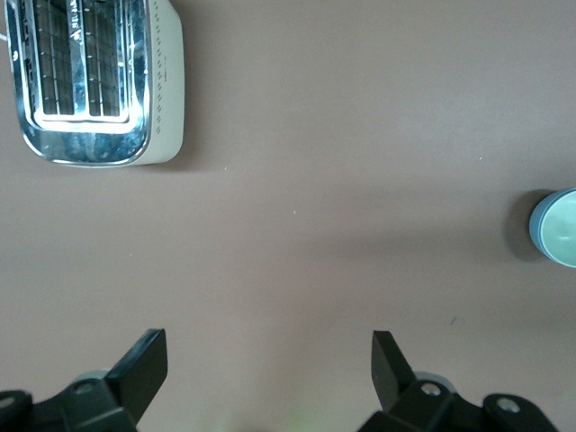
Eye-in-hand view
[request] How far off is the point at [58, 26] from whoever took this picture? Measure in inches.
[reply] 16.3
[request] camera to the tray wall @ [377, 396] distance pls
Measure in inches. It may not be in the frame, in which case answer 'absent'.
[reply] absent
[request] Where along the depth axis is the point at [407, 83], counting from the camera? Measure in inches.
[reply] 22.9
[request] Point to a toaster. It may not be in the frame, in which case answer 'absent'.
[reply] [91, 81]
